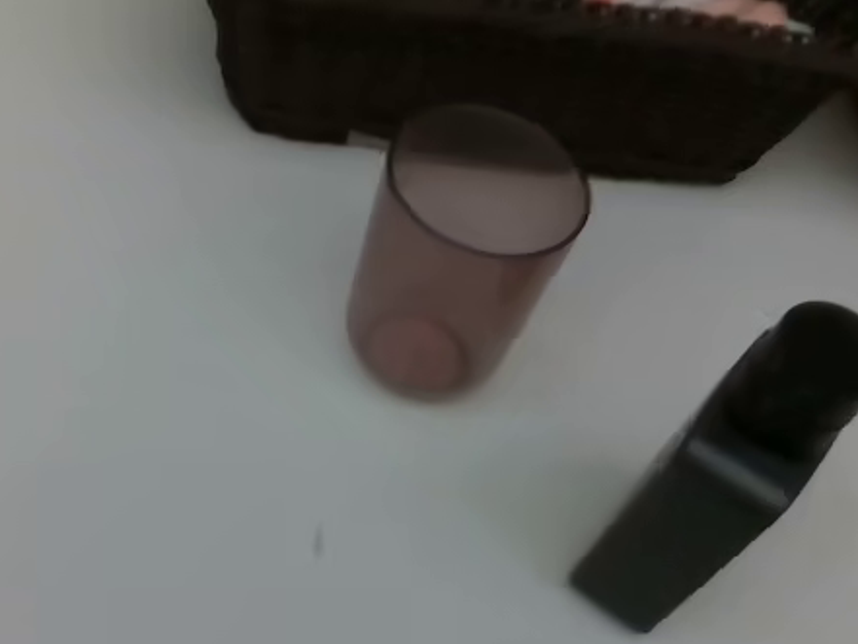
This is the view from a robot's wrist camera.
From where this photo was taken, how far away is the mauve cup? Roughly is fine.
Answer: 39 cm
Could you tell me the width of the mauve cup? Roughly is fine.
Answer: 6 cm
Distance of the dark basket from the lens? Roughly is fine.
Answer: 45 cm
What is the longest measurement of the mauve cup? Roughly is fine.
Answer: 11 cm
